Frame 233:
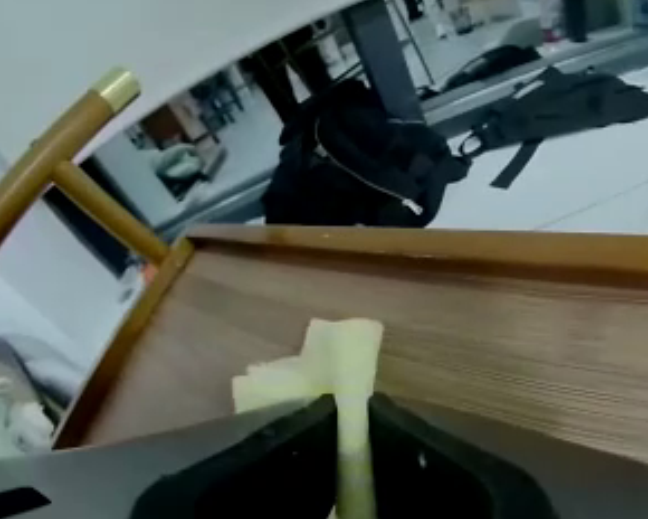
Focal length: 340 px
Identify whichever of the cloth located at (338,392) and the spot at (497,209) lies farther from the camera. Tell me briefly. Probably the spot at (497,209).
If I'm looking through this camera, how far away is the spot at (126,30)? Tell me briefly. Roughly 19.5 in from the viewpoint.
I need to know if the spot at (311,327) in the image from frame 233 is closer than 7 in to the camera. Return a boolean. true
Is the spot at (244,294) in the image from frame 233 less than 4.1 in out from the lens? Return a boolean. false
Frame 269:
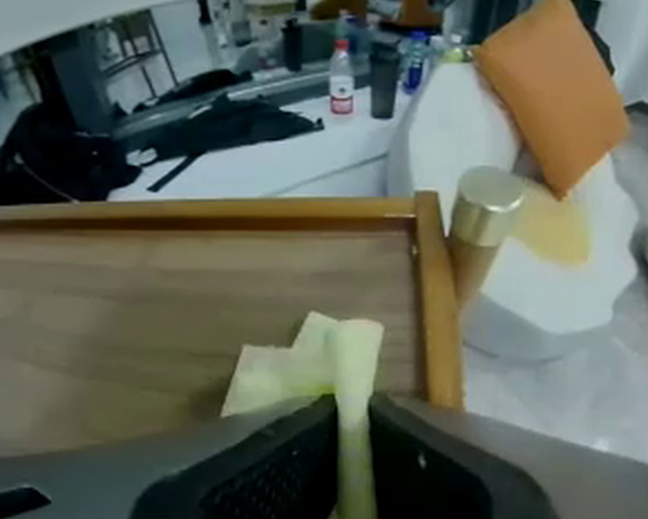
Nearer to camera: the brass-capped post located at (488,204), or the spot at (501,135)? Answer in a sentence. The nearer one is the brass-capped post located at (488,204).
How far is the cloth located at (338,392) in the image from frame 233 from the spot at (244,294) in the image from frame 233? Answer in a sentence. It's about 3.8 in.
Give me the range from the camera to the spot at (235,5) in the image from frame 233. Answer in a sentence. The camera is 18.9 in from the spot at (235,5) in the image from frame 233.
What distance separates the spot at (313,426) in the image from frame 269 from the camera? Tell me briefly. Somewhere near 3.7 in.
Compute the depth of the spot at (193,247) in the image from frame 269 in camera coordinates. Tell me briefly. Looks like 6.6 in.
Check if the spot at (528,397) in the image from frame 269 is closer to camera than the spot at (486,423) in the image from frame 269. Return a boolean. false
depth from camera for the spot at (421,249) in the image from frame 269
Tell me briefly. Approximately 5.3 in.
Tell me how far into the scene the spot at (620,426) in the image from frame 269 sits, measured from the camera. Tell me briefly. 24.5 in from the camera.
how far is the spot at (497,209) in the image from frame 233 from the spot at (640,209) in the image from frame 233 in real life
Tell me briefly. roughly 14.8 in
